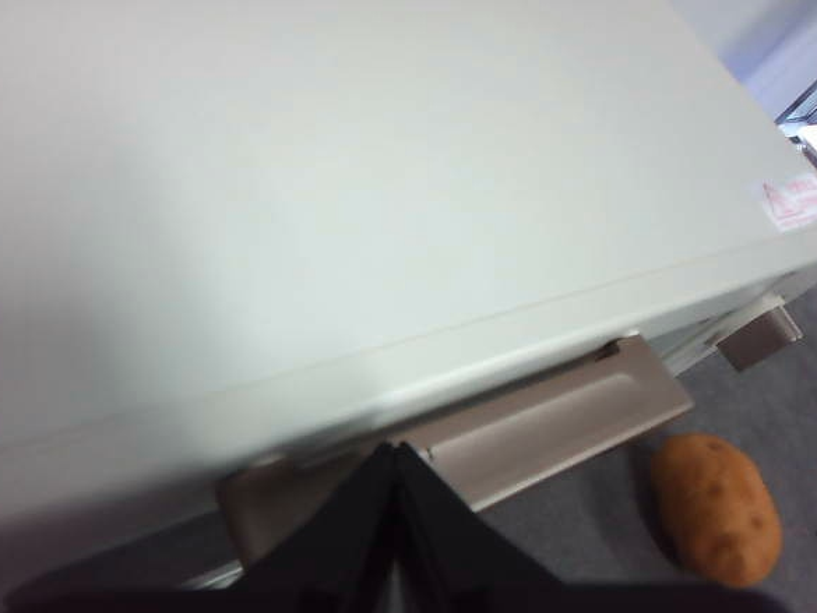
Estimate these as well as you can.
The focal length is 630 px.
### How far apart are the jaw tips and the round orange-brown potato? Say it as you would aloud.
Thirty-one centimetres.

